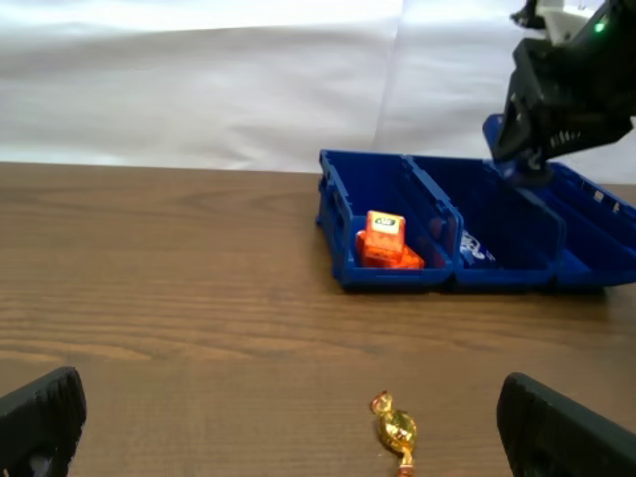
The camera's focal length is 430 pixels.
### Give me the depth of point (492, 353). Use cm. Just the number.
35.8

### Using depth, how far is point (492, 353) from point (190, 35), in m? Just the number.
0.470

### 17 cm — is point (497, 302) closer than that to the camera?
no

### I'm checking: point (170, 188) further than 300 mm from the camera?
yes

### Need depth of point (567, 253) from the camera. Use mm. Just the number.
502

